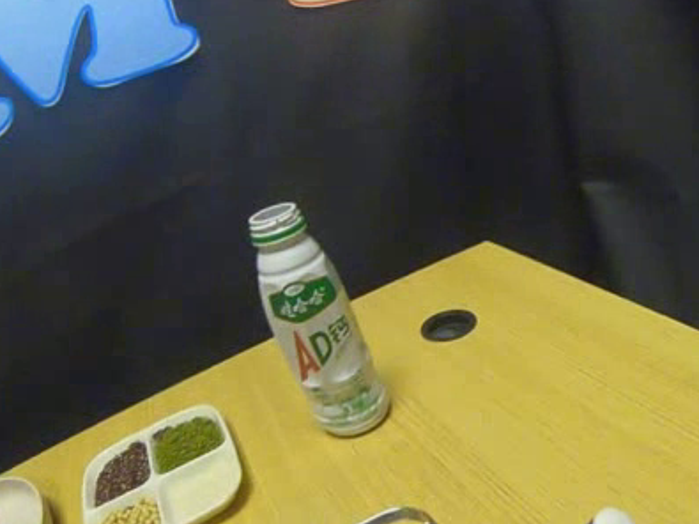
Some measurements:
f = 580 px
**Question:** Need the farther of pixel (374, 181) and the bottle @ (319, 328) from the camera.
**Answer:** Pixel (374, 181) is deeper.

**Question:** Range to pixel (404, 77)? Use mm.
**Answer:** 785 mm.

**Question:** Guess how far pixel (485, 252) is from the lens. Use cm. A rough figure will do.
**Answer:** Pixel (485, 252) sits about 70 cm away.

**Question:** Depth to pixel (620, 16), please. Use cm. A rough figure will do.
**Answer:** Roughly 69 cm.

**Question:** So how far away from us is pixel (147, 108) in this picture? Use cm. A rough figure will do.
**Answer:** Its depth is about 67 cm.

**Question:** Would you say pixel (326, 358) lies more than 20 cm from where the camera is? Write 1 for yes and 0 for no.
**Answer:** 1

